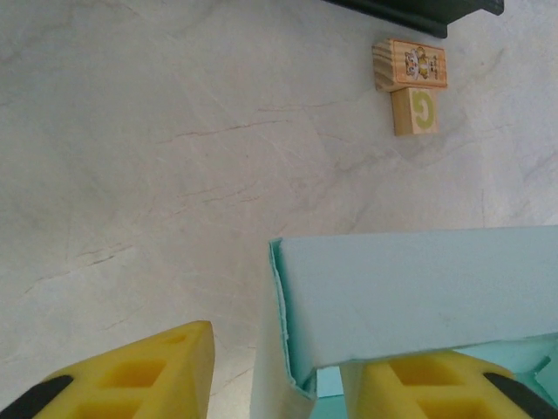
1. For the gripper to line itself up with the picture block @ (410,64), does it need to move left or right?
Right
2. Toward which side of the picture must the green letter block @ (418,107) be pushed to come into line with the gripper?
Left
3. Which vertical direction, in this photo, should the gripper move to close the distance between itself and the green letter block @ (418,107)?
Up
